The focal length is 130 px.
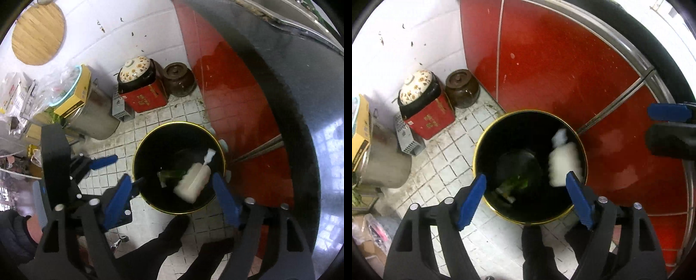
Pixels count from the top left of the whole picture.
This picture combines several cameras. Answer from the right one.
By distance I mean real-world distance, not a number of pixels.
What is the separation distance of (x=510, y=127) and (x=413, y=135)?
632 millimetres

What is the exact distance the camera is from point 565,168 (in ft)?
1.14

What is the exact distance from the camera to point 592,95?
0.775 ft

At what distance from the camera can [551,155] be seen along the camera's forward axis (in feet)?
1.32

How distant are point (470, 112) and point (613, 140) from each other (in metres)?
0.80

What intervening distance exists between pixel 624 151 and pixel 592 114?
115 millimetres

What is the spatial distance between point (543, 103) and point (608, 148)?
231 mm

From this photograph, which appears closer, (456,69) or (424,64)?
(424,64)

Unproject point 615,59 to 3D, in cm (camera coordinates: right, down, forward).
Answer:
(14.7, -13.0, 14.6)

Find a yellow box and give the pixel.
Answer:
(359, 129)

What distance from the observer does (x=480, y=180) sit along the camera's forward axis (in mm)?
100

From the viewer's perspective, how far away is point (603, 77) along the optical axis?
0.19m

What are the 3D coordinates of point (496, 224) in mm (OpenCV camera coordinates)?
(-154, 470, 608)

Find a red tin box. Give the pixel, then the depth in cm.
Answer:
(432, 118), 57.5 cm

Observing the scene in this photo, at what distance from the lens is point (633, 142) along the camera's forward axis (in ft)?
0.67

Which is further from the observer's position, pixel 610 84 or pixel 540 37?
pixel 540 37

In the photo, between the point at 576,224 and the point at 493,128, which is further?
the point at 576,224

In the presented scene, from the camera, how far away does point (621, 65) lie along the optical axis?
0.14 meters

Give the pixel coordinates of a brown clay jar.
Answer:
(462, 87)

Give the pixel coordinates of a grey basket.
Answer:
[407, 138]

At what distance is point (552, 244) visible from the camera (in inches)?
23.91

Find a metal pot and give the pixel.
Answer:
(384, 159)

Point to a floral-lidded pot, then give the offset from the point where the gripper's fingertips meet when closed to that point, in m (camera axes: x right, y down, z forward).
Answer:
[417,86], offset (-0.505, -0.283, 0.296)
